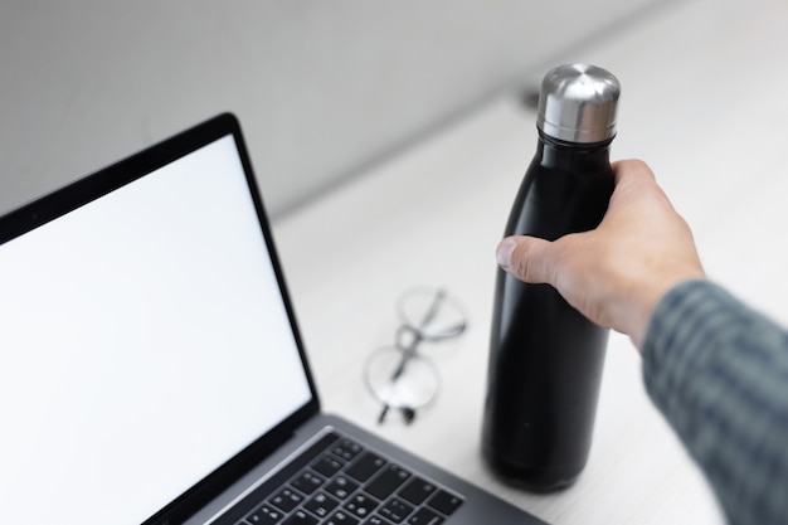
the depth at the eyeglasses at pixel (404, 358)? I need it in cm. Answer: 101.3 cm
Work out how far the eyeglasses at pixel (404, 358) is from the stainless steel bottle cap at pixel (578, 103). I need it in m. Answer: 0.307 m
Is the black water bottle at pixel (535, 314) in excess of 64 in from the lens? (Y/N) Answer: N
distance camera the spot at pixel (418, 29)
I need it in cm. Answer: 123.9 cm
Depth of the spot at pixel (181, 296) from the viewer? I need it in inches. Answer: 33.3 in
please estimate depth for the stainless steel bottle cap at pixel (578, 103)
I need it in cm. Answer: 76.4 cm
